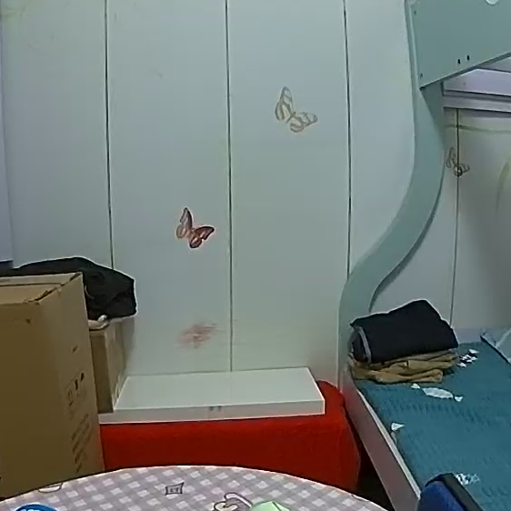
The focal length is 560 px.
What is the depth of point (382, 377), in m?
1.62
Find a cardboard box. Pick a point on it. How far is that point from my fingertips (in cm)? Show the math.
Where the fingertips would meet: at (192, 476), depth ≈ 12.9 cm
Cardboard box: at (109, 335), depth ≈ 169.0 cm
Ahead = object depth - fingertip depth = 169.0 - 12.9 = 156.1 cm
Right of the fingertips ≈ -23.6 cm
Down from the fingertips ≈ 0.4 cm
Total distance = √(ahead² + right² + down²) = √(156.1² + (-23.6)² + 0.4²) = 157.9 cm
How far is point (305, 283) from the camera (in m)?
1.87
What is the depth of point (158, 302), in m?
1.90
